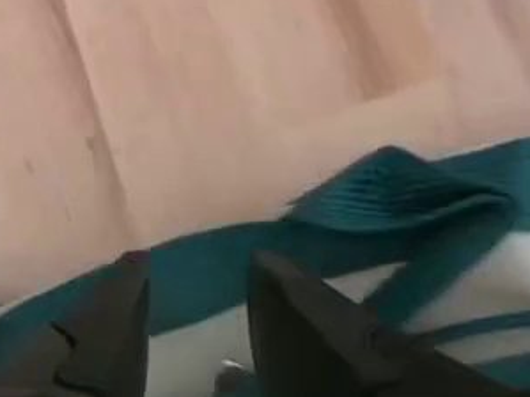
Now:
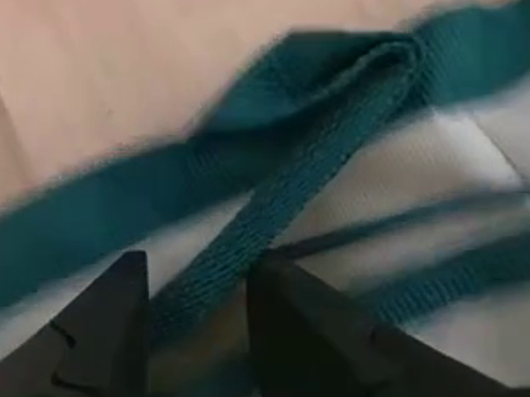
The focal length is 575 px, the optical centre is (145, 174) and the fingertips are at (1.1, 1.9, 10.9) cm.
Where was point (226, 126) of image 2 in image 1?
[306, 218]
